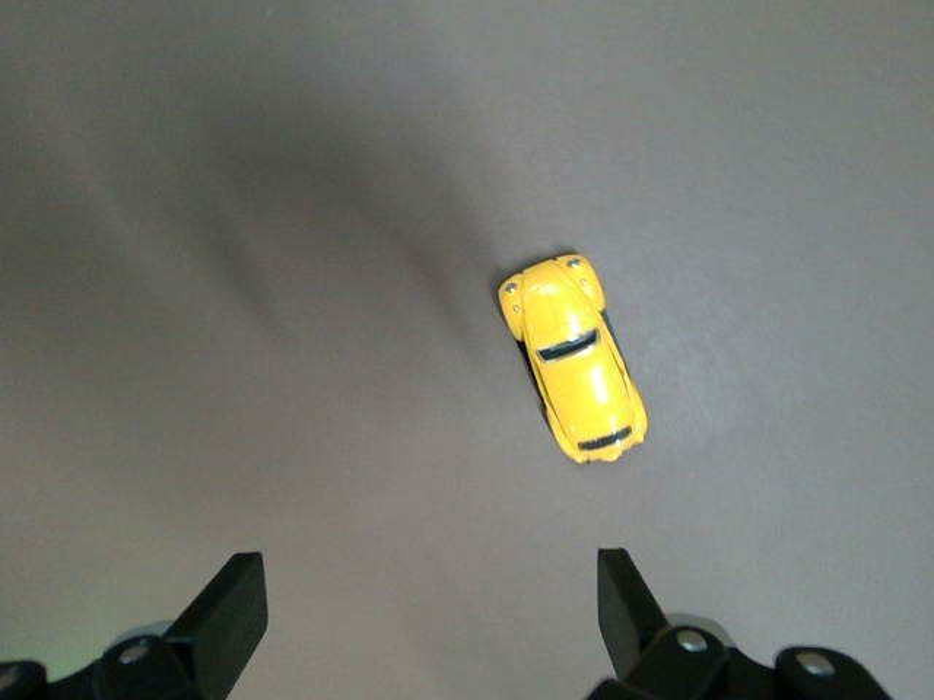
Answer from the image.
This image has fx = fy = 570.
gripper-frame offset to the yellow beetle car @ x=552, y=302? -> Head 46 millimeters to the right, 71 millimeters up and 85 millimeters forward.
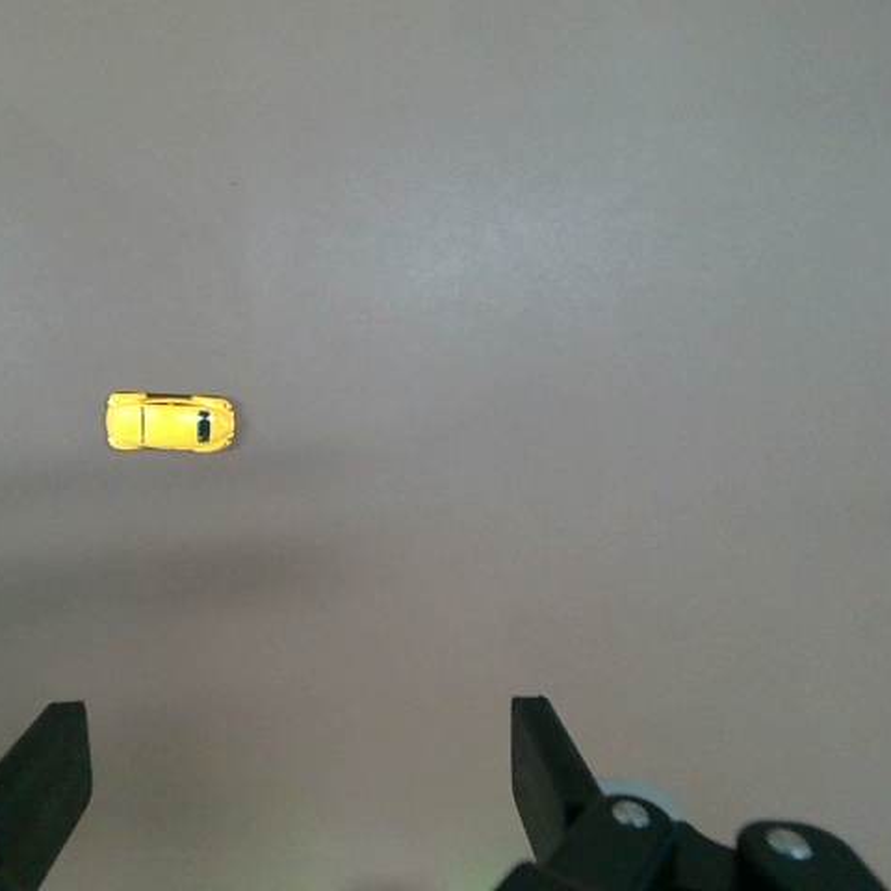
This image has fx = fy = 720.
gripper-frame offset to the yellow beetle car? -> Head 128 millimeters to the left, 33 millimeters up and 414 millimeters forward.
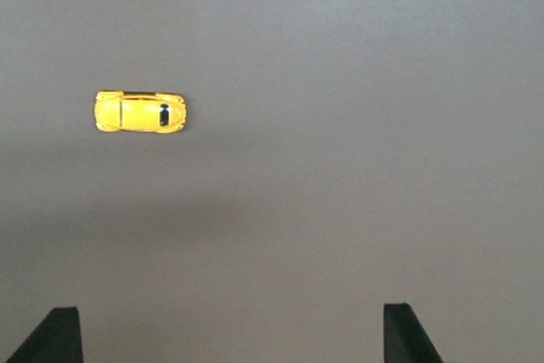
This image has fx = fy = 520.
gripper-frame offset to the yellow beetle car? -> Head 106 millimeters to the left, 25 millimeters up and 420 millimeters forward.
